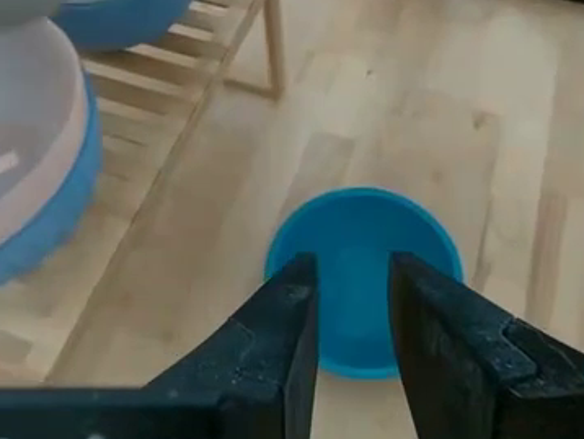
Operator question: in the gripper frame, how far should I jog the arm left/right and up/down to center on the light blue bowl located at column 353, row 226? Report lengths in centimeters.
right by 2.4cm, down by 13.6cm

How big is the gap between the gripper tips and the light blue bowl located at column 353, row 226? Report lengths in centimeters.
35.3cm

